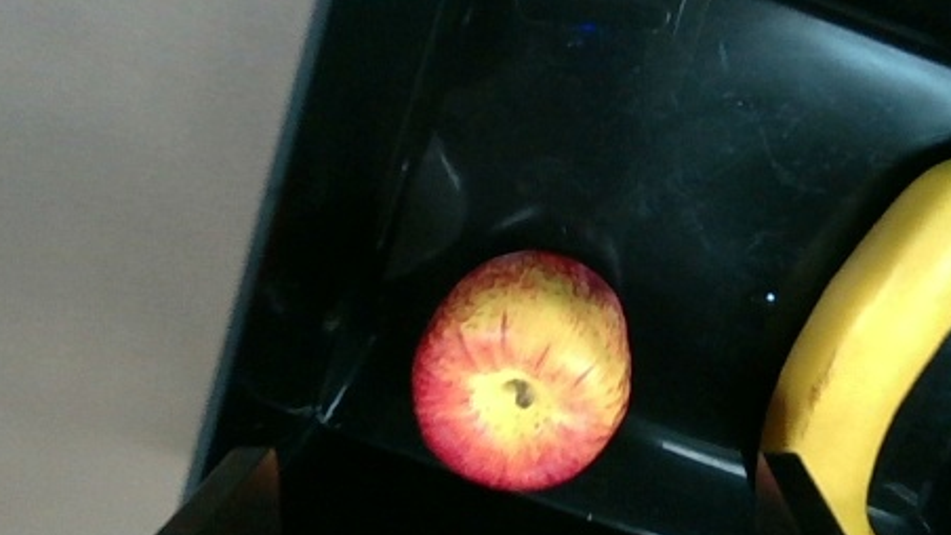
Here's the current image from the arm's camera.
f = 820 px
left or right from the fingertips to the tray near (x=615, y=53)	Right.
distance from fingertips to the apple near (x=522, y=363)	8.4cm.
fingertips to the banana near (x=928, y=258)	16.7cm.
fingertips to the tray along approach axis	13.4cm.
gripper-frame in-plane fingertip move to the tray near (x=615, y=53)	Right: 2.7cm, up: 9.8cm.
